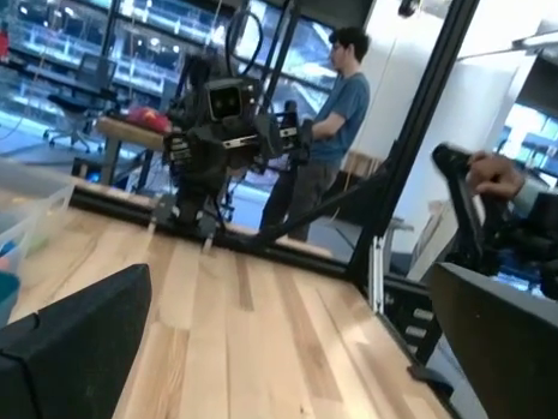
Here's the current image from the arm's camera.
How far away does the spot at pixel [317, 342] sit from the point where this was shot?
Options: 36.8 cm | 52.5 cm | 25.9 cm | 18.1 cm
52.5 cm
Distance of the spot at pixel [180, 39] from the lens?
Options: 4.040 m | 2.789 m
4.040 m
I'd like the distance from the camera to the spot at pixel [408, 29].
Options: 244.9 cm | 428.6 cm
428.6 cm
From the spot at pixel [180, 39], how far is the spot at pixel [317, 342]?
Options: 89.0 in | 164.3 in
164.3 in
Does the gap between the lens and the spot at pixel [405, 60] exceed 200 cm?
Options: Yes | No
Yes
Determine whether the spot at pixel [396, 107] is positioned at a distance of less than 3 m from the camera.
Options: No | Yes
No
